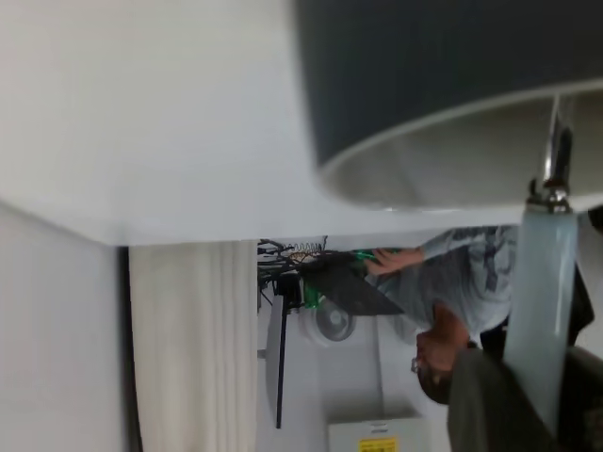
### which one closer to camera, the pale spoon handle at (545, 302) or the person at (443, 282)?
The pale spoon handle is closer to the camera.

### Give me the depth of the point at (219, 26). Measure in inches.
I'd estimate 9.2 in.

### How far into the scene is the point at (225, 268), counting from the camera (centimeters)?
It's about 78.1 cm away.

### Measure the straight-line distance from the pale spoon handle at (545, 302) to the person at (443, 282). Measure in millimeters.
That's roughly 1764 mm.

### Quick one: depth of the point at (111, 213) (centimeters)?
56.4 cm from the camera.

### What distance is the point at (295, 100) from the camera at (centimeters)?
Around 31.0 cm.

